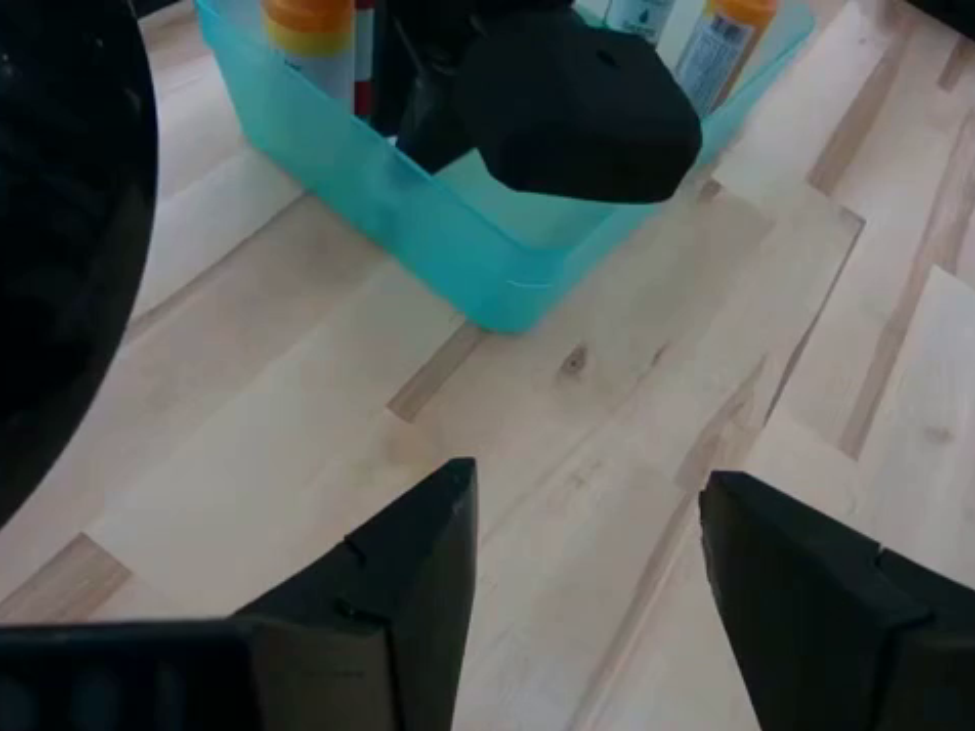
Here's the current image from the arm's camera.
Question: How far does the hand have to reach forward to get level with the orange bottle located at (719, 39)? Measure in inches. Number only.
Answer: 10.9

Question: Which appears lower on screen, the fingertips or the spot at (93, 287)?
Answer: the fingertips

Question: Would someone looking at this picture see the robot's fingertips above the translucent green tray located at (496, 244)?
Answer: no

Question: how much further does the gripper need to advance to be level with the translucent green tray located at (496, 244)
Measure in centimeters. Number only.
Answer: 13.7

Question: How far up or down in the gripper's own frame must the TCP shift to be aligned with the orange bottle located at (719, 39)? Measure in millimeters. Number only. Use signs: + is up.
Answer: 101

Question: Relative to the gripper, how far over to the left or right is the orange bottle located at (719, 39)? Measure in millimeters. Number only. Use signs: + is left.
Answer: -82

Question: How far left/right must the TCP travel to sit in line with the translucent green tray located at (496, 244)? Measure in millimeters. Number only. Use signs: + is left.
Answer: 24

